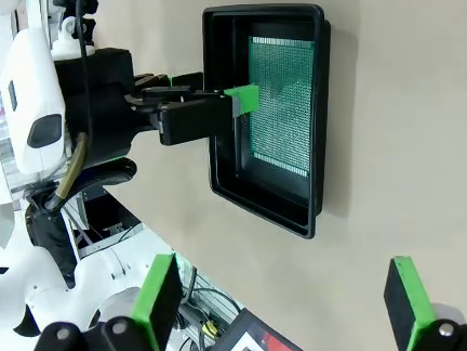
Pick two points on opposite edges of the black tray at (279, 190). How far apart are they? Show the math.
Real size ≈ 18.8 cm
Opposite edges: (267, 4), (267, 219)
Size in pixels = 219 - 4 = 215 px
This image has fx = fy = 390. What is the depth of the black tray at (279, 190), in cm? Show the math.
Depth = focal length * real size / size in pixels = 390 * 18.8 / 215 = 34.1 cm
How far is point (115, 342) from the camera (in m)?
0.083
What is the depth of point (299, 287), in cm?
40.1
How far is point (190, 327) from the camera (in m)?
1.018
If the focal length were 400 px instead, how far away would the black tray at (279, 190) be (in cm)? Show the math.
Depth = focal length * real size / size in pixels = 400 * 18.8 / 215 = 35.0 cm
